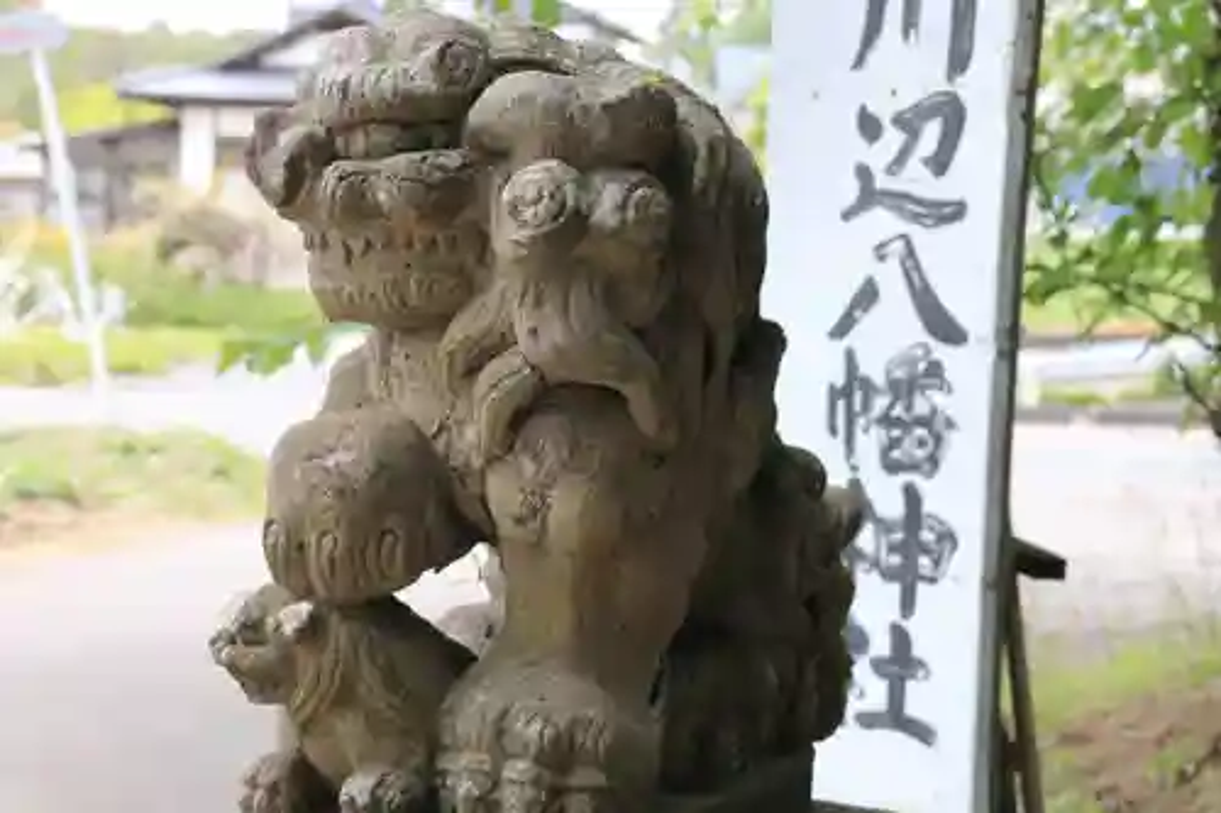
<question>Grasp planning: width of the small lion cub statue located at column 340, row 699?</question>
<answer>approx. 0.20 meters</answer>
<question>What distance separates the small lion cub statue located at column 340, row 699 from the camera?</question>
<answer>approx. 2.11 meters</answer>
